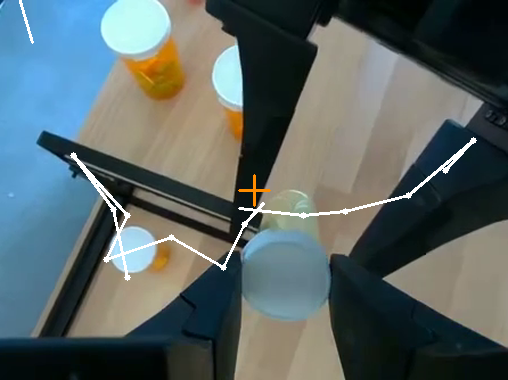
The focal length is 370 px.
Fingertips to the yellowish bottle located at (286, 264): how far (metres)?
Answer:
0.013 metres
